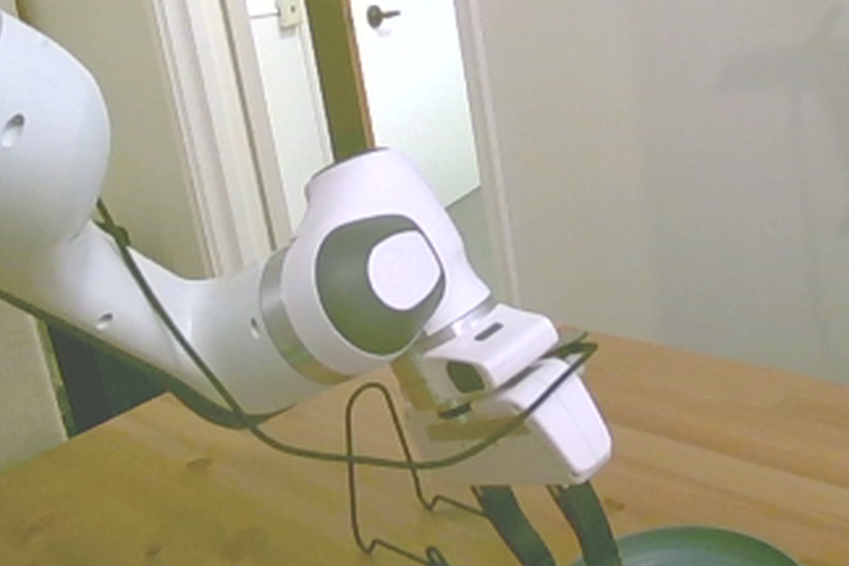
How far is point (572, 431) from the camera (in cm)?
65.4
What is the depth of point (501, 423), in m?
0.70
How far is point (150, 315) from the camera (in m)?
0.62
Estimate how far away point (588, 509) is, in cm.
69.3
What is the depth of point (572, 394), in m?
0.66
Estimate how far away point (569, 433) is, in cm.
65.3
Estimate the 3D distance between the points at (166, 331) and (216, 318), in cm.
3.0
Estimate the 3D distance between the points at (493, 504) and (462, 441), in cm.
6.1
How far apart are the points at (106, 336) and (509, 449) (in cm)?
26.9
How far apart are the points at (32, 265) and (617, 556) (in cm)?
42.0
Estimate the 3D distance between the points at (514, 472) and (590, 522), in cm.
6.1
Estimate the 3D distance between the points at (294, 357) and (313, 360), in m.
0.01
